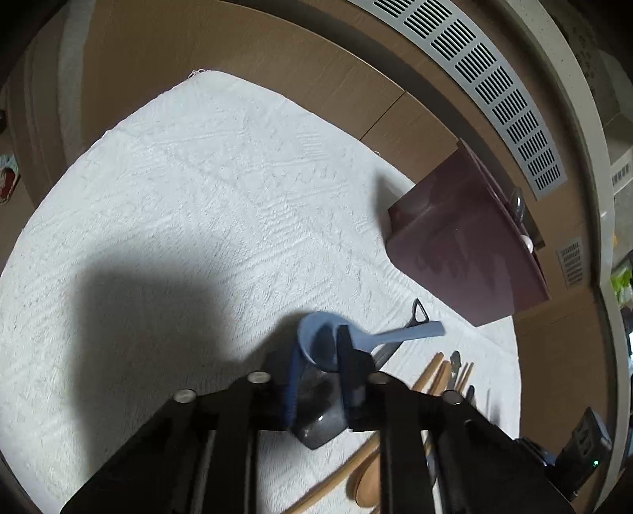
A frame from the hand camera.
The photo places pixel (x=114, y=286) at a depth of 86 mm.
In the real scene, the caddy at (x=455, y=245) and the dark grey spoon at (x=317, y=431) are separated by 158 mm, point to point.
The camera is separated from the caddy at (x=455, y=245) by 164 mm.
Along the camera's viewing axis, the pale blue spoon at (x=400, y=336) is 164 mm out.
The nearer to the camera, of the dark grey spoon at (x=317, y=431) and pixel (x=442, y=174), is the dark grey spoon at (x=317, y=431).
